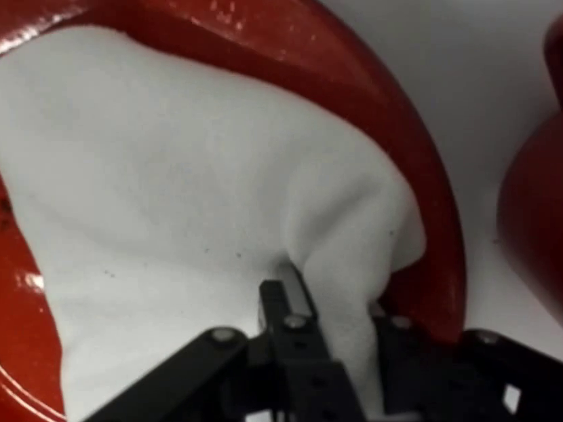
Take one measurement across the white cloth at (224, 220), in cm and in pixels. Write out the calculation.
Physical size ~ 14.6 cm
Opposite edges: (20, 227), (418, 214)
Size in the image = sqrt((418 - 20)**2 + (227 - 214)**2) = 398 px
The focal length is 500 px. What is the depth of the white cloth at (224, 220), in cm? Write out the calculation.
Depth = focal length * physical size / size in the image = 500 * 14.6 / 398 = 18.3 cm
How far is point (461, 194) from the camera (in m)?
0.180
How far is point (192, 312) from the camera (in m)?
0.188
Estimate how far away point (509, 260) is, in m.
0.179
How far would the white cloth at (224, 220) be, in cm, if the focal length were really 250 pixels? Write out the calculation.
Depth = focal length * physical size / size in the image = 250 * 14.6 / 398 = 9.2 cm
